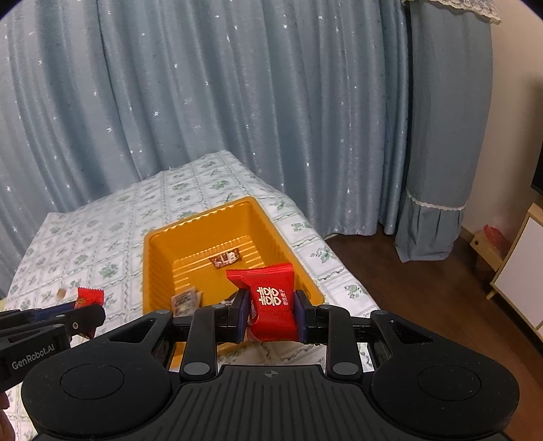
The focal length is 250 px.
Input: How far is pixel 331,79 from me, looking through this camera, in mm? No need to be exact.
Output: 957mm from the camera.
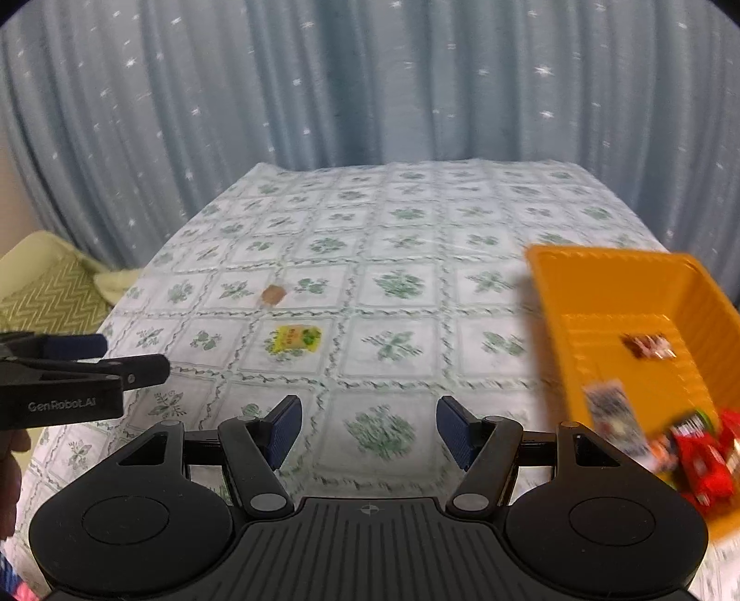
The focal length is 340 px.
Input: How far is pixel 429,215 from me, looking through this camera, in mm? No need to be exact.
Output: 489mm from the camera.
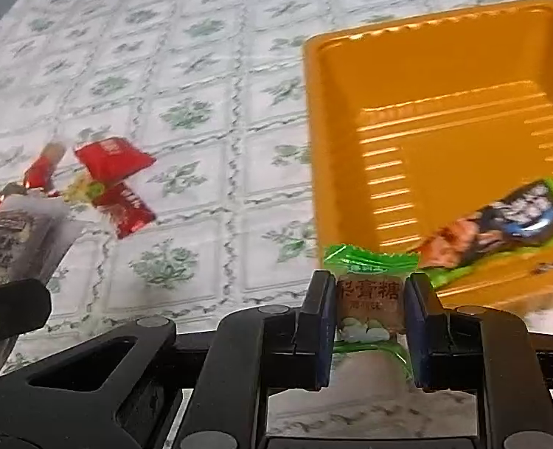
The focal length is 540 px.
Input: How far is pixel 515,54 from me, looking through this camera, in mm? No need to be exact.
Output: 412mm from the camera.
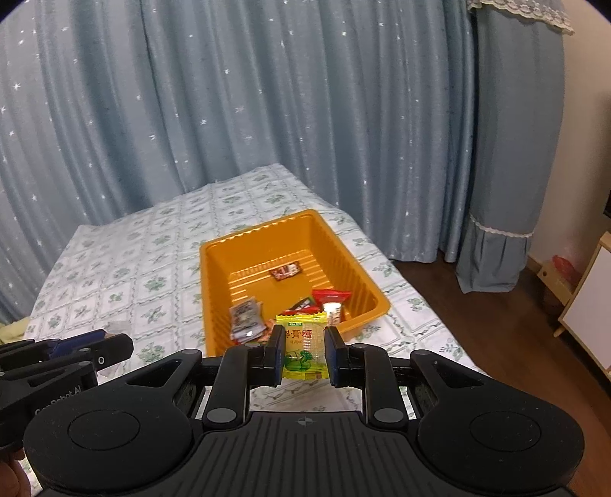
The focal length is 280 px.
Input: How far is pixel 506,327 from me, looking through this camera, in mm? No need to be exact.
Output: 1143mm from the camera.
